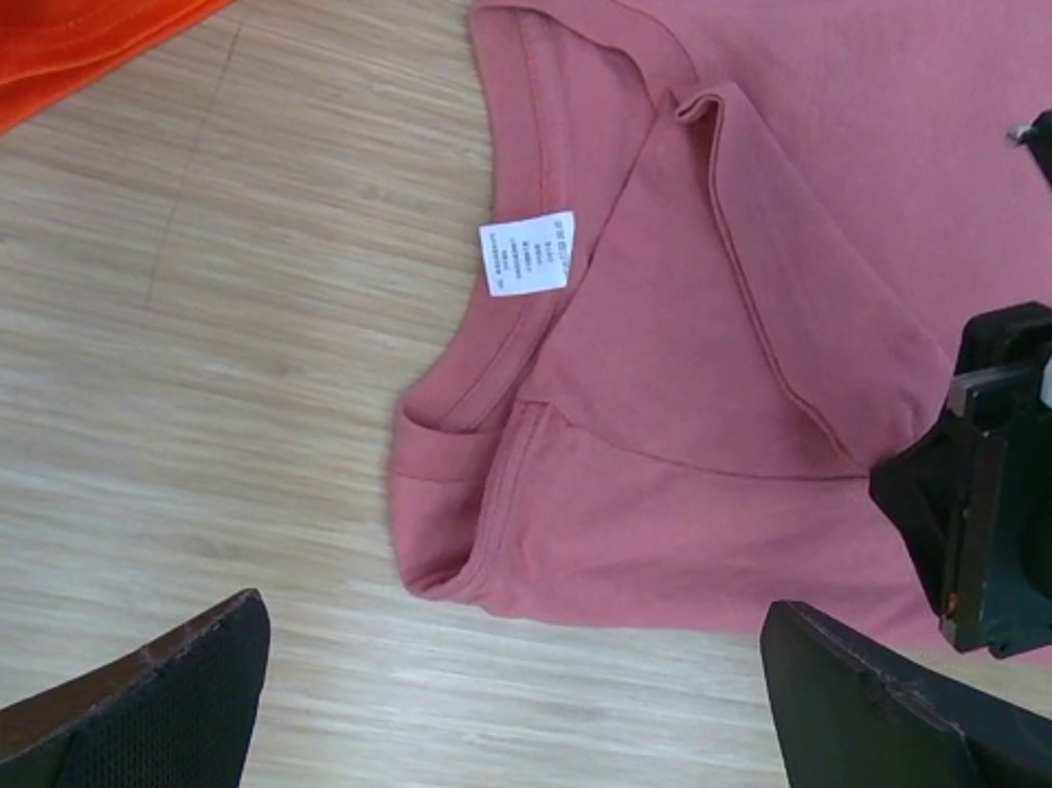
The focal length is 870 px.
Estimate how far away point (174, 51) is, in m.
0.290
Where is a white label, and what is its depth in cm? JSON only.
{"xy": [528, 251], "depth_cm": 31.1}
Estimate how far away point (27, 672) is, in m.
0.299
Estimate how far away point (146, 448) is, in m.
0.300
